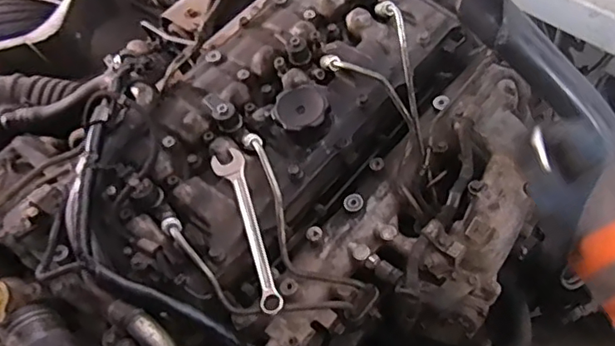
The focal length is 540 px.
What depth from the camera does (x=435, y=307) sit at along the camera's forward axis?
61.3cm

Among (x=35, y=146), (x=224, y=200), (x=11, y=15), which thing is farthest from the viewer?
(x=11, y=15)

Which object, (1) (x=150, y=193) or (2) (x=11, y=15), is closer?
(1) (x=150, y=193)

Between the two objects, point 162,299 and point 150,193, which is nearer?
point 162,299

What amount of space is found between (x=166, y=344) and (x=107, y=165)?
0.221 meters

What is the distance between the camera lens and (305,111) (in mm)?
668

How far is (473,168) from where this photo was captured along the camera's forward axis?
2.160ft

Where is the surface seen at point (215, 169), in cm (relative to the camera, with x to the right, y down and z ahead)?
(-9.9, -0.2, 66.4)

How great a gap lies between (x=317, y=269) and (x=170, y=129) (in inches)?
10.12

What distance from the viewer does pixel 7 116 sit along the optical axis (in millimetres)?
923

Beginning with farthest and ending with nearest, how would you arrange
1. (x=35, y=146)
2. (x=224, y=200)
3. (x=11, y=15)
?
(x=11, y=15)
(x=35, y=146)
(x=224, y=200)

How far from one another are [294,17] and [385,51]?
5.49 inches

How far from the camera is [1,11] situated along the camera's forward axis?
1382 mm

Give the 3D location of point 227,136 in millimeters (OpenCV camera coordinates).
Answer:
(-91, -42, 708)

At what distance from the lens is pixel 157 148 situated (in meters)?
0.690

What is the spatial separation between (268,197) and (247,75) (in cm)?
18.9

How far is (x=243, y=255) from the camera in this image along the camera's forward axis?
0.636m

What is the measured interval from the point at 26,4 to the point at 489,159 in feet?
3.915

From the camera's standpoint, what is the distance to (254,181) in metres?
0.660

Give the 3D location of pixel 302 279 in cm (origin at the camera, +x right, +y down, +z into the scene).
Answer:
(-0.2, 12.5, 63.1)

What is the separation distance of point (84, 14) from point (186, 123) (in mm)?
551

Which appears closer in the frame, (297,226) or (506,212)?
(506,212)

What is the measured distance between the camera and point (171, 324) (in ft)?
2.056
